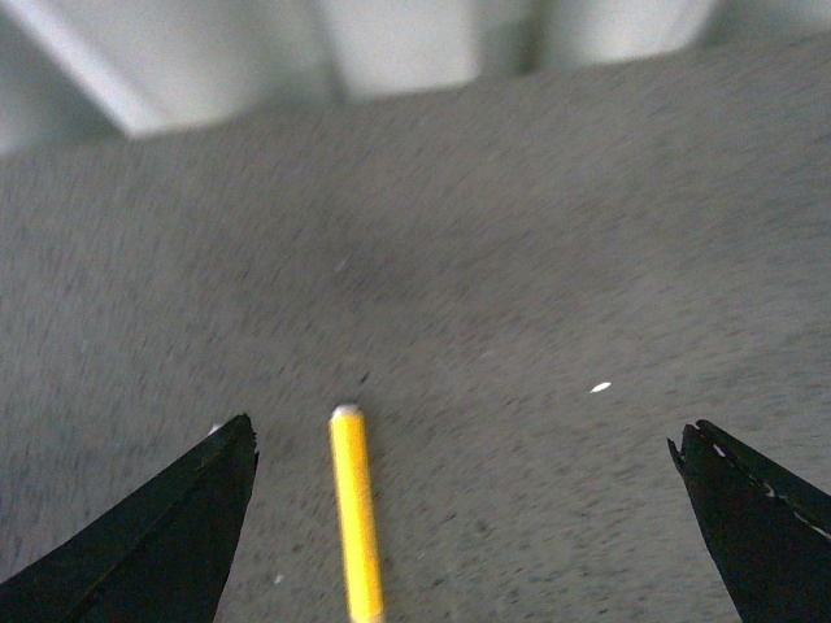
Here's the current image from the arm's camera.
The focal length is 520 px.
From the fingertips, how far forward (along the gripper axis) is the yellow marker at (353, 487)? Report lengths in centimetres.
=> 9.1 cm
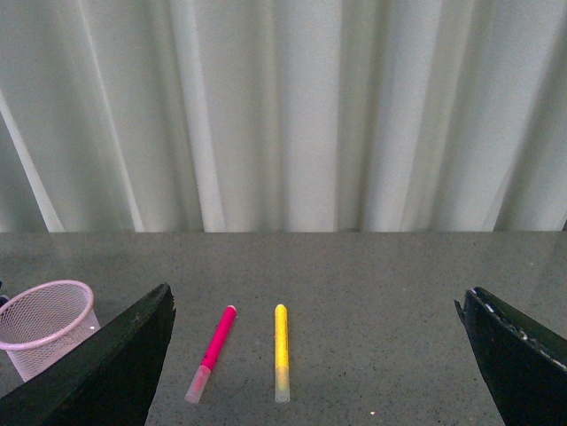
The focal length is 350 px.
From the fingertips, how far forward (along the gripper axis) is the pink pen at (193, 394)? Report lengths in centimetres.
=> 14.6 cm
